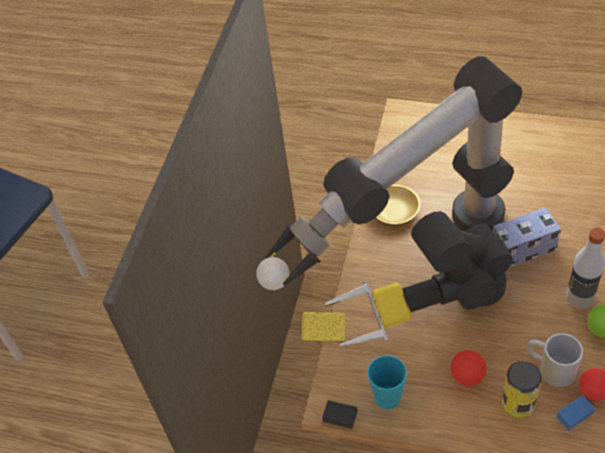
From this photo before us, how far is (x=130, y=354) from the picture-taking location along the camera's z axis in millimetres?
1780

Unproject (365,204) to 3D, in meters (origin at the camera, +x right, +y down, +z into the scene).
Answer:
(0.124, -0.044, 1.786)

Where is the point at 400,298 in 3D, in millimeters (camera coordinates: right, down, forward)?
(202, 149, 1872)

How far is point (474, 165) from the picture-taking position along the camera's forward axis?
1.972 m

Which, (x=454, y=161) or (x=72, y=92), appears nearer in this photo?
(x=454, y=161)

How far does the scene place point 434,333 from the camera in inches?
77.57

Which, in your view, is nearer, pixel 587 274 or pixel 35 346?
pixel 587 274

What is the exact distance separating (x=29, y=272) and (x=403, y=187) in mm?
1715

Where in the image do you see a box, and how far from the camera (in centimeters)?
(528, 235), 200.9 centimeters

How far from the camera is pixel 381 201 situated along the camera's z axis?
181.0 centimetres

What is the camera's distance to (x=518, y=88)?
5.865ft

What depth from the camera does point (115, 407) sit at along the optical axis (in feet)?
9.741

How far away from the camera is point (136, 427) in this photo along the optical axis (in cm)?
291.6

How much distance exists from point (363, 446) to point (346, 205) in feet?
4.119

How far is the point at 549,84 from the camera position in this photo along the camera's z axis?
3.693 m

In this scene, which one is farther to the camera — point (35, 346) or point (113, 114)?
point (113, 114)

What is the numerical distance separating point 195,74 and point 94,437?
5.541 feet

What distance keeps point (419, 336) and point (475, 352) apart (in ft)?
0.481

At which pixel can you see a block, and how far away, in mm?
[575,412], 1803 mm
